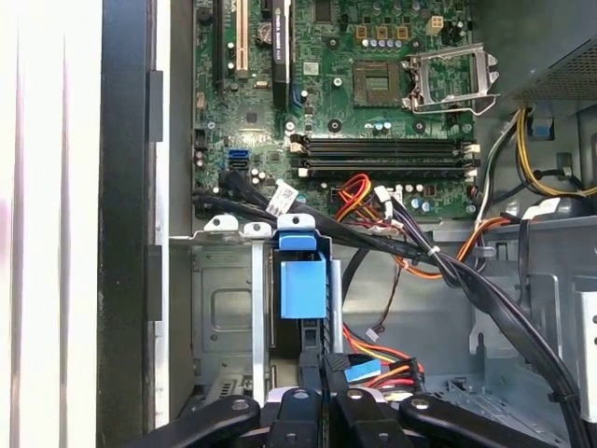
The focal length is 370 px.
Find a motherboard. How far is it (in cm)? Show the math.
Pixel: (305, 83)
Edge pixels: (195, 110), (467, 110)
Span in the image = 467 − 195 = 272 px
Real span ≈ 22.9 cm
Depth = focal length × real span ÷ span in the image = 370 × 22.9 ÷ 272 = 31.2 cm
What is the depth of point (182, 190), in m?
0.271
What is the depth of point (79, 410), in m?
0.311
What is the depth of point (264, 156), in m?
0.312
